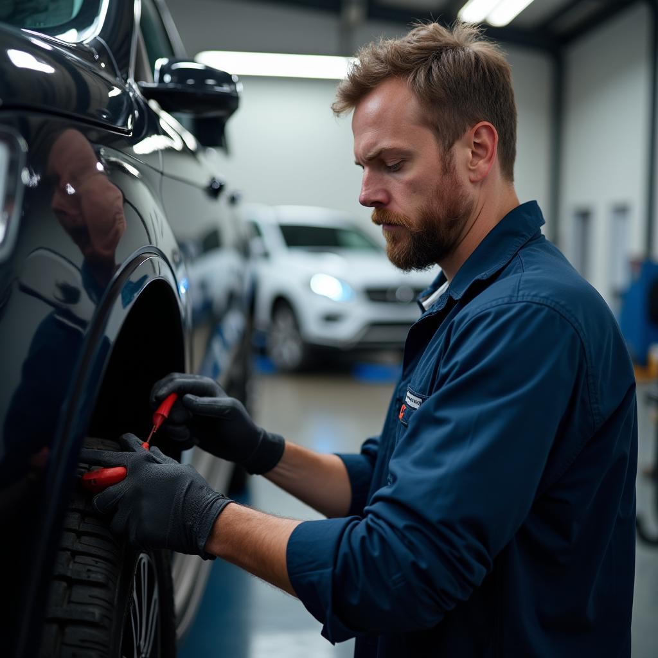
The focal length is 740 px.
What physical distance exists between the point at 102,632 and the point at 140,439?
0.38 m

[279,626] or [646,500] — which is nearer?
[279,626]

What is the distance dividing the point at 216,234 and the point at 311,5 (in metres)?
11.1

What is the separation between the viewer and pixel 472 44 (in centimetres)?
128

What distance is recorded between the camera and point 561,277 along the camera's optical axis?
1034 millimetres

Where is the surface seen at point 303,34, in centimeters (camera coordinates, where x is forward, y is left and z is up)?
(1199, 41, 478)

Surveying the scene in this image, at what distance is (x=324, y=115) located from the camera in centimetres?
1200

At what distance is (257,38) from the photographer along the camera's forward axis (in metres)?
11.8

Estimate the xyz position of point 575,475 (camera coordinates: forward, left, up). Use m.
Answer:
(1.00, -0.33, -0.20)

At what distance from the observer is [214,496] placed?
1.08 metres

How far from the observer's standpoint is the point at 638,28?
10367 millimetres

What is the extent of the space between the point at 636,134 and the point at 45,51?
35.5ft

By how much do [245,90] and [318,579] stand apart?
38.0 ft

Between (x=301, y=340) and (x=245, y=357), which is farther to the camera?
(x=301, y=340)

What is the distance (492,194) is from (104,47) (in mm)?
672

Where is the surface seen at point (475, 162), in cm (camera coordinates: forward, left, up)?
(119, -24, 27)

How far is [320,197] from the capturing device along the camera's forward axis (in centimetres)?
1205

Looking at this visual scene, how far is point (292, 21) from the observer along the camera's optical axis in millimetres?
11953

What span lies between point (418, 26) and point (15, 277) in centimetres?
94

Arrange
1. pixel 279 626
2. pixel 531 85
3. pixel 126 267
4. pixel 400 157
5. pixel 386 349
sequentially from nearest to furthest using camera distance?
pixel 126 267, pixel 400 157, pixel 279 626, pixel 386 349, pixel 531 85

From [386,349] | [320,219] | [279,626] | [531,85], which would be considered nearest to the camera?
[279,626]

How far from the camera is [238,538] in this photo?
1027 mm

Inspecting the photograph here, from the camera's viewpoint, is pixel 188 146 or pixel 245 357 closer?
pixel 188 146
